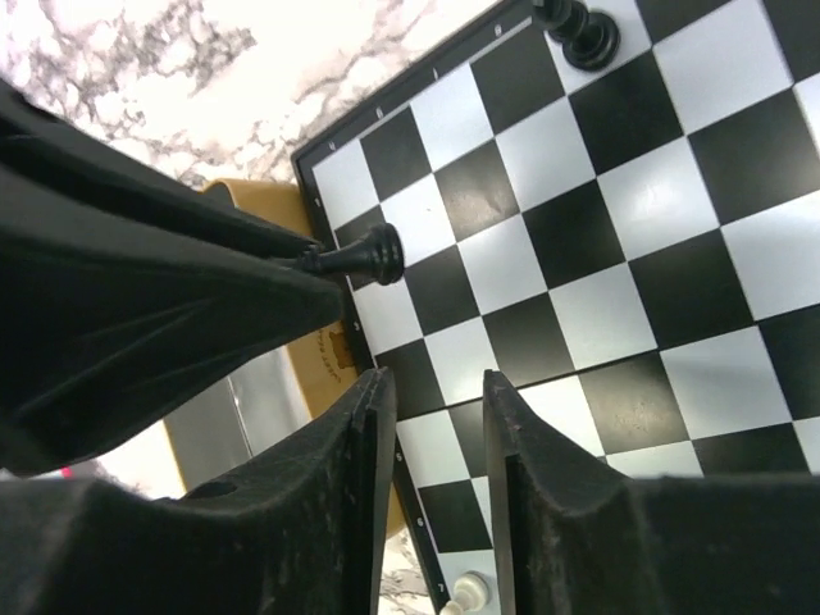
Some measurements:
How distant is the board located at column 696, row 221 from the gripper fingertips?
approximately 10.1 centimeters
